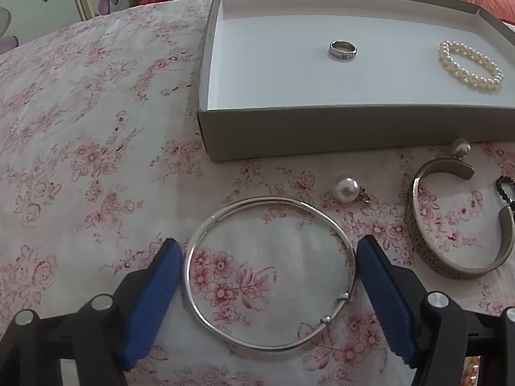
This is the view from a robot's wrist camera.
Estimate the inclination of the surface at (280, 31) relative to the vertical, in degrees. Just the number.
88

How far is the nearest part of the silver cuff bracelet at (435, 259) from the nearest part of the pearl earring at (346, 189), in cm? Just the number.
1.8

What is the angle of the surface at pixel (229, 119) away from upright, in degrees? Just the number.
2

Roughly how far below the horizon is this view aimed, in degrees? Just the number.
57

